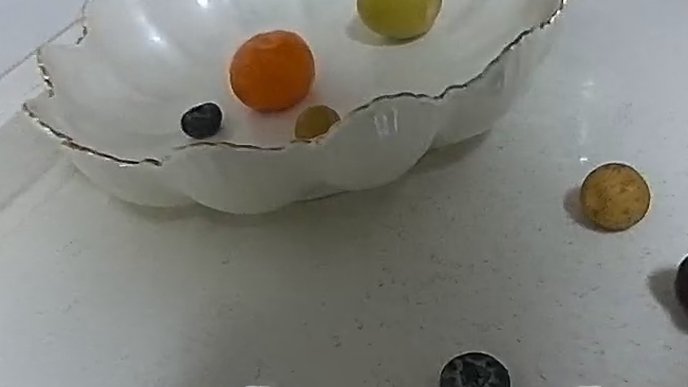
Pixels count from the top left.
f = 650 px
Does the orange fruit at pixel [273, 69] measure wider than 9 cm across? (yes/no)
no
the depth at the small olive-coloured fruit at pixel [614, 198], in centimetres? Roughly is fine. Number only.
24
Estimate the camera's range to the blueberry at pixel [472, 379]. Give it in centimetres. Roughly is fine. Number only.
20
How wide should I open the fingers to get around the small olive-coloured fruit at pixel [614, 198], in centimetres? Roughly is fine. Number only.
3
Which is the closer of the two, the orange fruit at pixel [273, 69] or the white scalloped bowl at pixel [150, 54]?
orange fruit
